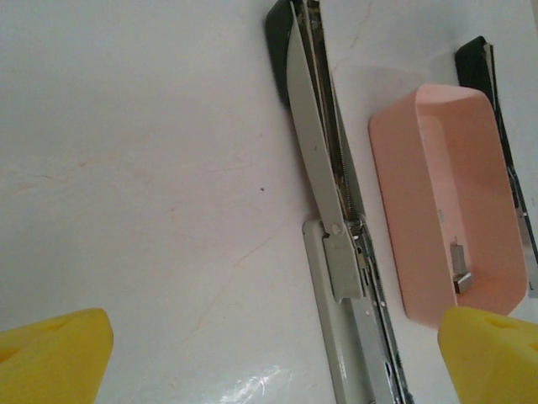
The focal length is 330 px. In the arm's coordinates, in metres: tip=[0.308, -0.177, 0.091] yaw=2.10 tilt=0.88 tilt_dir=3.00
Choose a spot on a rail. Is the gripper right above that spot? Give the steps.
Rail: at (371, 334)
Where the gripper would land: (178, 304)
Error right in the picture ≈ 0.103 m
Error up in the picture ≈ -0.022 m
Picture right, in the arm's axes = (cos(yaw), sin(yaw)) = (cos(2.10), sin(2.10)) = (-0.505, 0.863)
Picture up, in the arm's axes = (-sin(yaw), cos(yaw)) = (-0.863, -0.505)
Move = error right · picture right + error up · picture up = 0.103 · (-0.505, 0.863) + (-0.022) · (-0.863, -0.505) = (-0.033, 0.100) m
Goal = tip + move = (0.308, -0.177) + (-0.033, 0.100) = (0.275, -0.077) m
Distance to move = √((-0.033)² + 0.100²) = 0.105 m
Lined up (within 0.02 m)? 0.105 ≥ 0.02, so no
